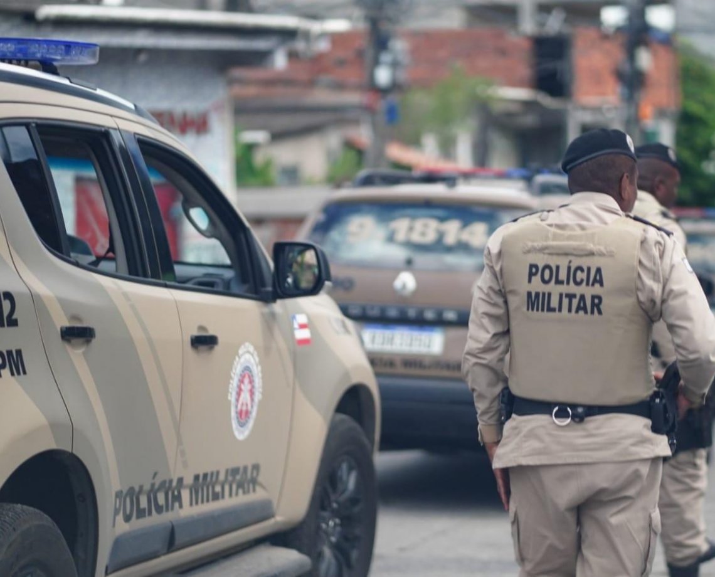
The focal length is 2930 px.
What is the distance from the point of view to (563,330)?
8.51 m

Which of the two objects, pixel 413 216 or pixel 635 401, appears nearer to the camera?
pixel 635 401

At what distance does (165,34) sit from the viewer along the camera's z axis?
25.2 metres

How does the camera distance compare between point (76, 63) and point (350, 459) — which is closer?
point (76, 63)

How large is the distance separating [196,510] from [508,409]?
121cm

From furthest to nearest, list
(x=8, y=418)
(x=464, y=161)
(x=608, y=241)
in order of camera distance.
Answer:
(x=464, y=161)
(x=608, y=241)
(x=8, y=418)

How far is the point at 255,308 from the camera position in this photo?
10.4m

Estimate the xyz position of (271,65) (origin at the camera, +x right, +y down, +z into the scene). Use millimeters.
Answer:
(-841, -2190, 28750)

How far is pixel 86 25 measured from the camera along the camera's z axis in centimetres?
2339

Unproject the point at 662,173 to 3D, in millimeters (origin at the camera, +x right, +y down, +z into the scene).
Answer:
(1366, -516, 13125)

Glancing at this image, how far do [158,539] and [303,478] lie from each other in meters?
2.00

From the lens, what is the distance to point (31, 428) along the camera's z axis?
733 cm

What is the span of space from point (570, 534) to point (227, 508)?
1.63 meters

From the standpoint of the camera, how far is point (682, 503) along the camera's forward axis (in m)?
12.0

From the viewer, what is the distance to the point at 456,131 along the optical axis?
216 feet

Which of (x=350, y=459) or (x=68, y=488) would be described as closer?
(x=68, y=488)

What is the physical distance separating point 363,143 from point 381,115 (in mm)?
23324

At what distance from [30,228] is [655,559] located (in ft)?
22.7

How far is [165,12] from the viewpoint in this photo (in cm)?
2486

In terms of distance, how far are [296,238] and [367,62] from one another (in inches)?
1381

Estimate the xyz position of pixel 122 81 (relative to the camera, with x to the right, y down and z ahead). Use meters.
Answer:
(-2.06, -1.82, 25.64)

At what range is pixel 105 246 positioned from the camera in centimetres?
945

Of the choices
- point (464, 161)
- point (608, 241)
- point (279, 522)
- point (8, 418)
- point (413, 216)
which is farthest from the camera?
point (464, 161)
